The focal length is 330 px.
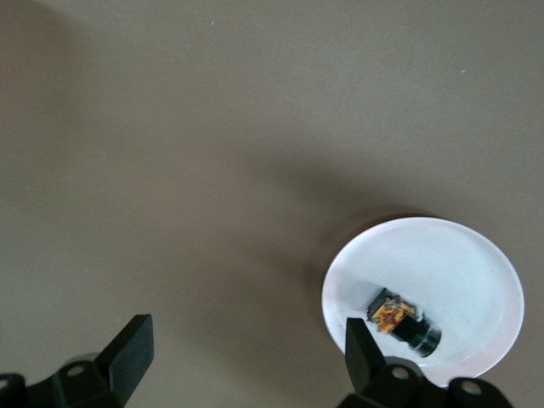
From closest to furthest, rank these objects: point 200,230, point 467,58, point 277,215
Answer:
point 467,58, point 277,215, point 200,230

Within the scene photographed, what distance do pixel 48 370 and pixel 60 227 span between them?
0.797 ft

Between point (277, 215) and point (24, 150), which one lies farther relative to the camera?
point (24, 150)

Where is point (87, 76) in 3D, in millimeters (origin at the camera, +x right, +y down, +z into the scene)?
(-214, -147, 372)

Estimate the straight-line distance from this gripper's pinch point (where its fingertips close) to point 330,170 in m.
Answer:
0.20

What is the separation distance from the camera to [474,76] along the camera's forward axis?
0.28 meters

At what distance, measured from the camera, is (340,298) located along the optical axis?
1.154ft

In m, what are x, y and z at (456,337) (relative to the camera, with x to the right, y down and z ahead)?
(0.186, 0.135, 0.334)

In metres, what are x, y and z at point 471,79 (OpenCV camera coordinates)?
(0.172, -0.110, 0.284)

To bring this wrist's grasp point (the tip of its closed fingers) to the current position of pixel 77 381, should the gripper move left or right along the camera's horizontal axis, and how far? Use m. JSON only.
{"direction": "left", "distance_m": 0.050}

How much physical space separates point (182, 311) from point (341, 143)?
28.2cm

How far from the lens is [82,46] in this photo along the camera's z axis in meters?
0.36

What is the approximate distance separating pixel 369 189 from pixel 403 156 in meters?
0.04

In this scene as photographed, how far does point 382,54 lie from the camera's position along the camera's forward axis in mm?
297

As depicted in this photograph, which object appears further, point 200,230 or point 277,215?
point 200,230

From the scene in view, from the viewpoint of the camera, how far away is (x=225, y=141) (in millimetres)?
350

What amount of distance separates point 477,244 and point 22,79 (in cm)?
53.5

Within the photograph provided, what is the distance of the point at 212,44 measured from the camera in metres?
0.33

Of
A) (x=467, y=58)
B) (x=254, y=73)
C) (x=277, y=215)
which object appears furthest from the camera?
(x=277, y=215)

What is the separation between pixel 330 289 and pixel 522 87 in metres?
0.25

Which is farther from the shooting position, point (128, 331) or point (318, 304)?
point (318, 304)

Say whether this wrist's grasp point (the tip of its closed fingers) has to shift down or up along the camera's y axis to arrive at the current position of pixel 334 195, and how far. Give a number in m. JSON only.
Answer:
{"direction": "up", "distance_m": 0.070}

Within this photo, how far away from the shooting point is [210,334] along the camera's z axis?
0.41 meters

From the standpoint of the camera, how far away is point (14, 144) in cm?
41.8

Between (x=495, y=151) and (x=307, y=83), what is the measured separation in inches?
7.17

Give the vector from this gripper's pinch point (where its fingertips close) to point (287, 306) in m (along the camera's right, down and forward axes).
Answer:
(0.026, 0.056, 0.213)

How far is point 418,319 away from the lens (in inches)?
12.43
